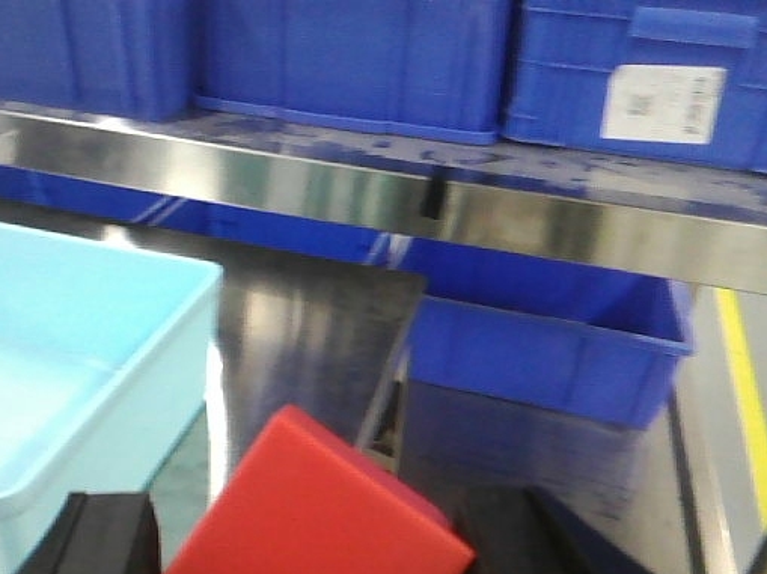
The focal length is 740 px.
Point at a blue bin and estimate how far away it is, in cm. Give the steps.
Position in the image: (372, 67)
Edge pixels: (203, 44), (502, 73)
Apparent size = sqrt((502 - 203)**2 + (73 - 44)**2) = 300 px
True size ~ 32.6 cm
Depth = focal length * true size / apparent size = 740 * 32.6 / 300 = 80.4 cm
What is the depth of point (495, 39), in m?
0.759
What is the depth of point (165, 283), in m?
0.512
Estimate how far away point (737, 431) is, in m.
1.709
